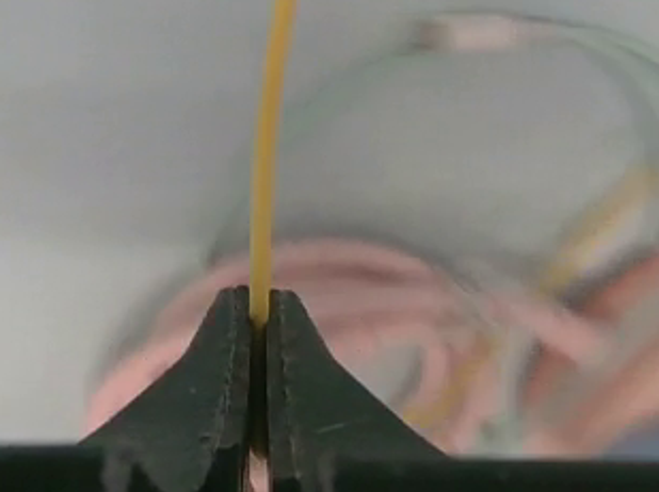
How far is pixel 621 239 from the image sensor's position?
250mm

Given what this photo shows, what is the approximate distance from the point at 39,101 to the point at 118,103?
1.8 cm

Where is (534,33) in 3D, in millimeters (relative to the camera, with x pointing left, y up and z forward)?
(-51, 52, 206)

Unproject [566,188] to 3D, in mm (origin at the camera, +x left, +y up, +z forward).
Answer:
(-66, 17, 235)

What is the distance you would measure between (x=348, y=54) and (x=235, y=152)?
0.116ft

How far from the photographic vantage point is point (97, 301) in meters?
0.22

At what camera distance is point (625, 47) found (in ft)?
0.70

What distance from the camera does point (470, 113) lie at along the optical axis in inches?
8.45

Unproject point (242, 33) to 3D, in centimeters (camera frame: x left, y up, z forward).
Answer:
(1.8, 4.9, 18.9)

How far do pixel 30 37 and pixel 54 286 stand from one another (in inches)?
2.62

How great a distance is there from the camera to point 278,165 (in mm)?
210

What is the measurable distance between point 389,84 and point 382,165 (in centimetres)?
2.2

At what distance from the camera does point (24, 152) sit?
0.19 meters

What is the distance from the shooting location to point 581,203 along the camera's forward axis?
24.0cm

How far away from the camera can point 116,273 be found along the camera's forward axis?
0.22 m

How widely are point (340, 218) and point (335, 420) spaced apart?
5.23 inches

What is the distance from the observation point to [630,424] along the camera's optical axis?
23.5cm

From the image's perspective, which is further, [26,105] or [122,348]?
[122,348]

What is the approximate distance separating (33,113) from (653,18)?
0.492 feet
